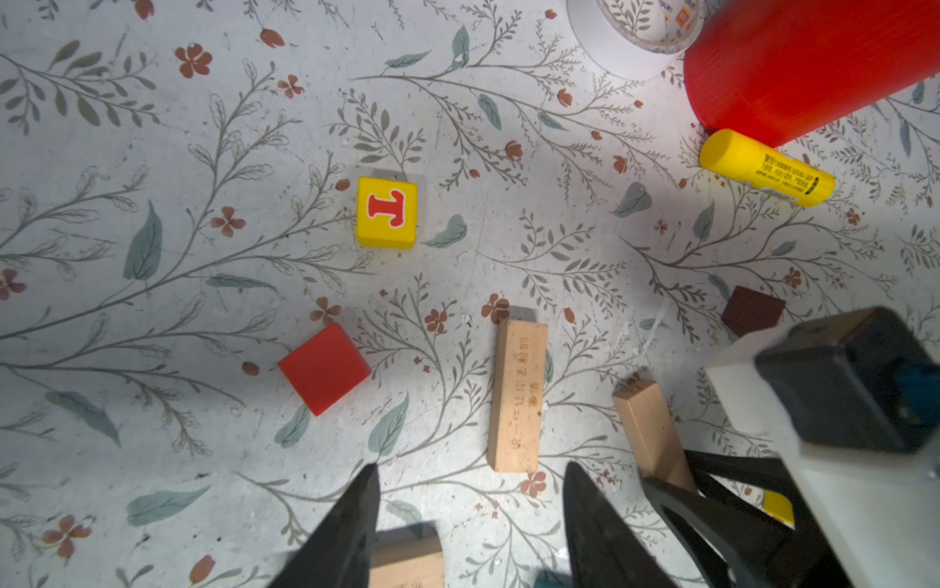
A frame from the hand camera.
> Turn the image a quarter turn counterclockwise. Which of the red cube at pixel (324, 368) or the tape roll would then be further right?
the red cube
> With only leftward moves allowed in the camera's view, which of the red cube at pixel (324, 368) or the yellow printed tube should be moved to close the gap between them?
the yellow printed tube
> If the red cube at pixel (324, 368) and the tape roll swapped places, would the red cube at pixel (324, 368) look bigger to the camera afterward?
no
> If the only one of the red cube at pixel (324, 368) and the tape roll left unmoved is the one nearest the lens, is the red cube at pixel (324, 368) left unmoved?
yes
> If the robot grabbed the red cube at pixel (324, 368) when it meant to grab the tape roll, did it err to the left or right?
left
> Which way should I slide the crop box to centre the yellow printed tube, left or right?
right
